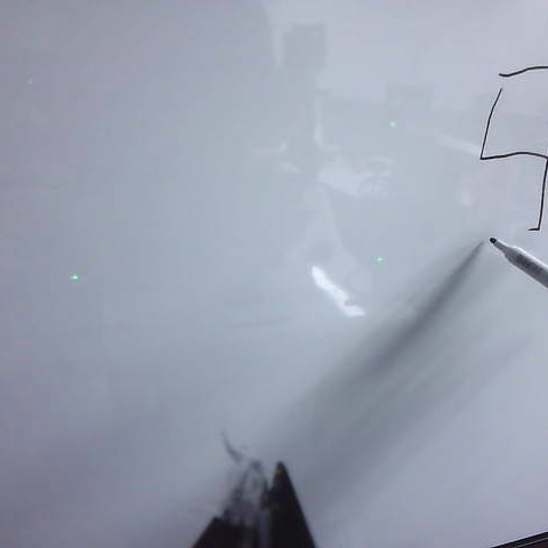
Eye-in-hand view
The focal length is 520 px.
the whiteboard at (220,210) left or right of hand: Left.
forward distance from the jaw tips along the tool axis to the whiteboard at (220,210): 10.4 in.
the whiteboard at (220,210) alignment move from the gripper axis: 2.3 in left and 2.1 in down.
